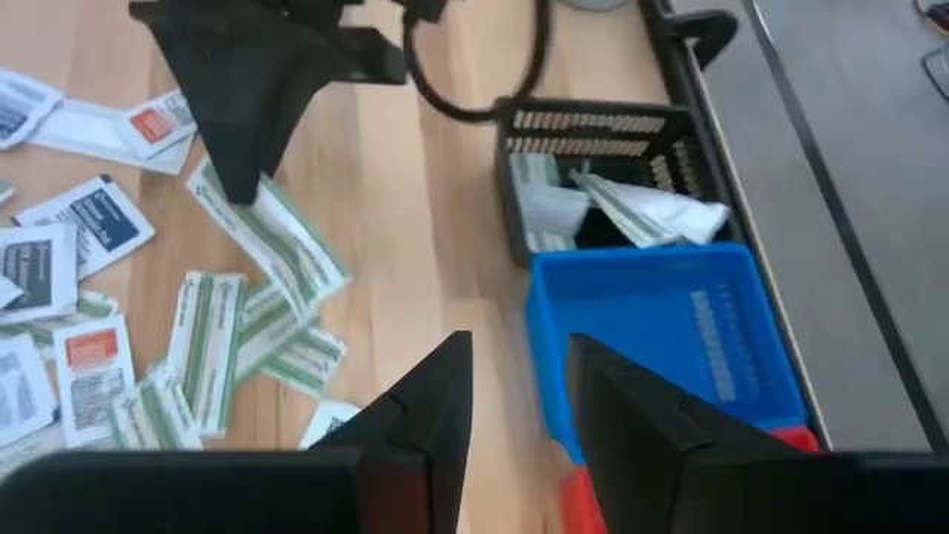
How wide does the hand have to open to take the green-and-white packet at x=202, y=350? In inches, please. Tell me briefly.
The green-and-white packet at x=202, y=350 has a width of 1.3 inches.

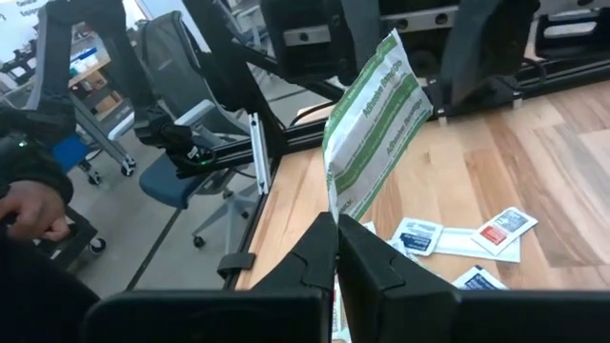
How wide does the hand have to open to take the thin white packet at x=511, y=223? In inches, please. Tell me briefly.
The thin white packet at x=511, y=223 has a width of 1.2 inches.

